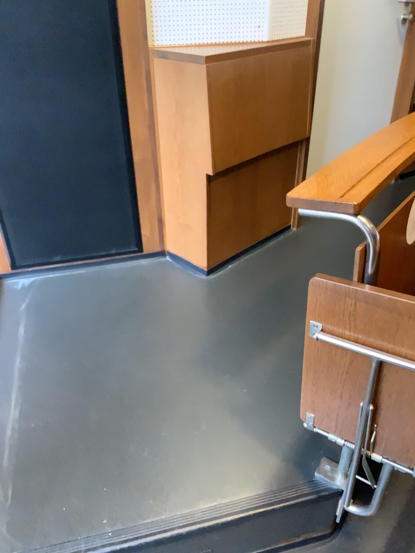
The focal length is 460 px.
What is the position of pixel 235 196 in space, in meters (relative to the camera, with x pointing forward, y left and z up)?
(2.02, -0.13, 0.32)

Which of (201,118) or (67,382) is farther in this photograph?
(201,118)

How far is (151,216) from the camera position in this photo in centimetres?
210

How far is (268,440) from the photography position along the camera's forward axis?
131 cm

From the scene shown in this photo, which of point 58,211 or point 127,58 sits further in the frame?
point 58,211

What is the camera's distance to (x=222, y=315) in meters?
1.82

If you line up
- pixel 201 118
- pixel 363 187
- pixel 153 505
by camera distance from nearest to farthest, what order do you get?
pixel 363 187 → pixel 153 505 → pixel 201 118

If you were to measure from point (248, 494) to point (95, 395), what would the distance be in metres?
0.57

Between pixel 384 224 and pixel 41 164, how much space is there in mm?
1368

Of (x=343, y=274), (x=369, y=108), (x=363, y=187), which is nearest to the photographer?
(x=363, y=187)

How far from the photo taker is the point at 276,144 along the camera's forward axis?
2.03 m

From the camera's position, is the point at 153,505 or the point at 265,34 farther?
the point at 265,34

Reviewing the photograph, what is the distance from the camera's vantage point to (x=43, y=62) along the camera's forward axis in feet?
5.43

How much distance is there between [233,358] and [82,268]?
0.89 m

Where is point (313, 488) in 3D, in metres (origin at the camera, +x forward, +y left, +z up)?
(1.20, -0.28, -0.57)

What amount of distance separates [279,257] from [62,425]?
1.26 meters

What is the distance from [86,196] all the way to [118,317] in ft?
1.78

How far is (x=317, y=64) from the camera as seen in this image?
2205 mm

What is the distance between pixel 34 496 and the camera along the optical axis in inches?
46.6

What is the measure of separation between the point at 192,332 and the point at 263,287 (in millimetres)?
423

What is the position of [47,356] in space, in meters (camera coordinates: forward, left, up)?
(1.63, 0.56, -0.30)

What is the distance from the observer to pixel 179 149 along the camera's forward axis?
6.06 feet

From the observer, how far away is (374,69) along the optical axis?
2.53 m
